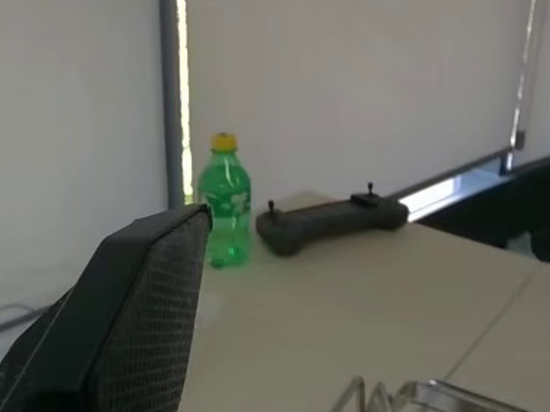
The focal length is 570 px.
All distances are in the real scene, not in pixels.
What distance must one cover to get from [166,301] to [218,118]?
0.833 meters

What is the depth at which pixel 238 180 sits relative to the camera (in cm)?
71.5

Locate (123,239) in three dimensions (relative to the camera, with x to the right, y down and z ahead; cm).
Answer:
(-2.1, 0.5, 8.1)

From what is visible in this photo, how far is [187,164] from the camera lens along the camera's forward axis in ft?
2.887

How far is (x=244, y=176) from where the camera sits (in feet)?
2.374

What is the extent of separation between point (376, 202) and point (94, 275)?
816 mm

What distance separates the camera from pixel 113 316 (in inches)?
2.65

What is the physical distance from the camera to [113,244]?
0.080m

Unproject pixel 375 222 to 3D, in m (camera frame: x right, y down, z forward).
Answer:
(0.153, 0.024, 0.858)

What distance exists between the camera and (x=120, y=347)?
0.222ft

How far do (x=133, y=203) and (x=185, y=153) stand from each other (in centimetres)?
11.0

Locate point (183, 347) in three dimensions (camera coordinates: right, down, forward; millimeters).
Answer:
(-14, 22, 91)

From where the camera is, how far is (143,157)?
2.677 ft

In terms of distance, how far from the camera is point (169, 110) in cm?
82.5

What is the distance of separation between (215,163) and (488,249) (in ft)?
1.356

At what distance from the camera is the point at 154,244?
80 mm
